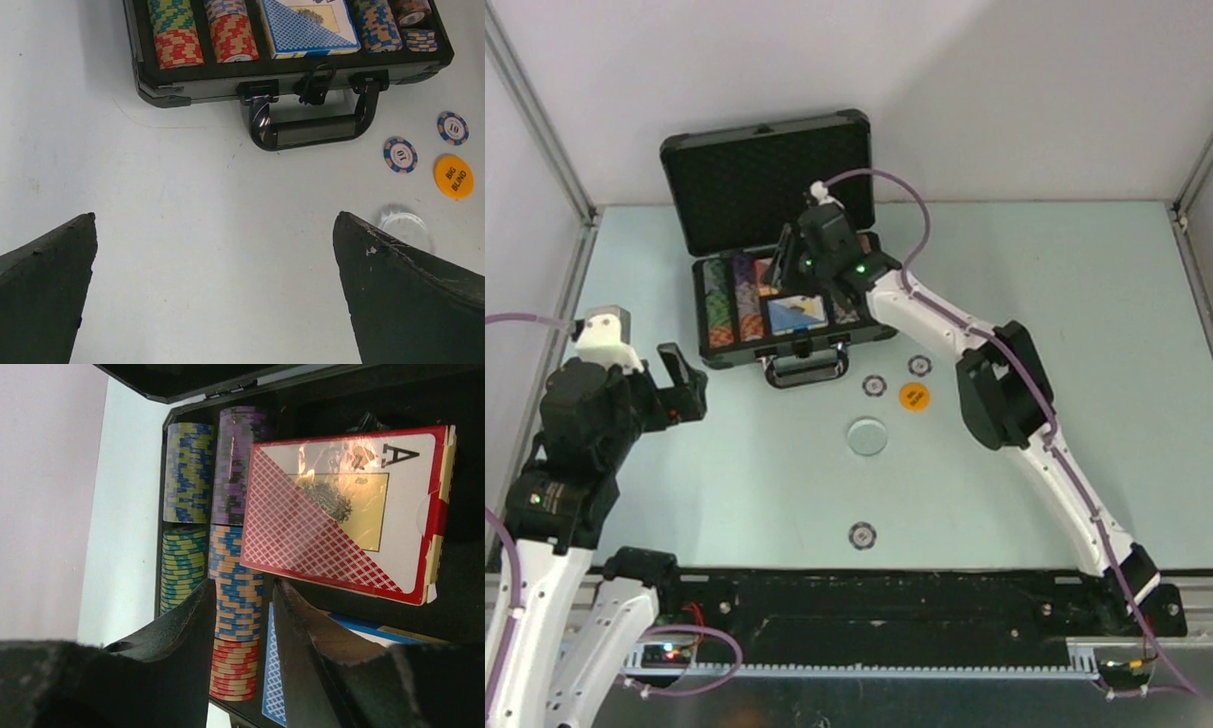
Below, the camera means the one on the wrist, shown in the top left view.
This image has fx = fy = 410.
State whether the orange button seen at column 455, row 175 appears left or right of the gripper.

right

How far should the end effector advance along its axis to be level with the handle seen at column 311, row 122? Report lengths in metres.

0.215 metres

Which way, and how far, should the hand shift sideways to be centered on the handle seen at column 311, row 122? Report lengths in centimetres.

right: 9.4 centimetres

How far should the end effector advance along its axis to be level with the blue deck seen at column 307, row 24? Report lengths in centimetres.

27.0 centimetres

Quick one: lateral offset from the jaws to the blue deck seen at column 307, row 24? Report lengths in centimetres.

right: 8.6 centimetres

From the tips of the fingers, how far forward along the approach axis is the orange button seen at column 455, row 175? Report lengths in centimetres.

20.4 centimetres

